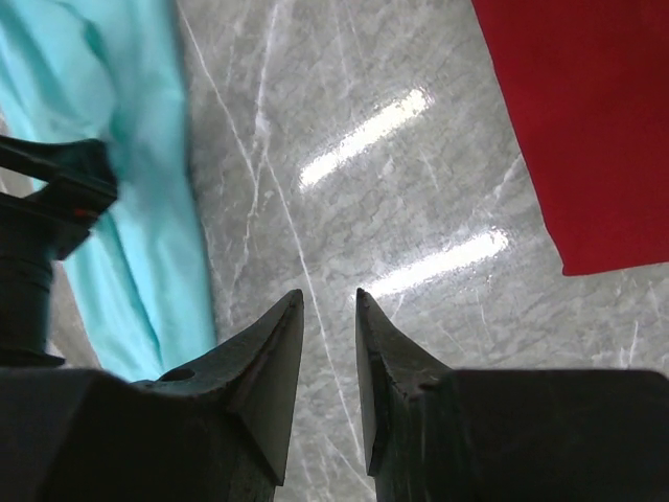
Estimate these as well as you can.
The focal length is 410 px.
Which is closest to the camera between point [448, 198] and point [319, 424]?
point [448, 198]
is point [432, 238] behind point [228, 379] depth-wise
yes
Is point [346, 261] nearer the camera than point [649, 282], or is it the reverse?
point [649, 282]
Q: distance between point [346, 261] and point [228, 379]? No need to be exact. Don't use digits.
ten inches
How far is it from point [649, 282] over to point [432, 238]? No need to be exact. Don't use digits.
five inches
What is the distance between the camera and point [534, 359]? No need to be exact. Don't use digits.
twelve inches
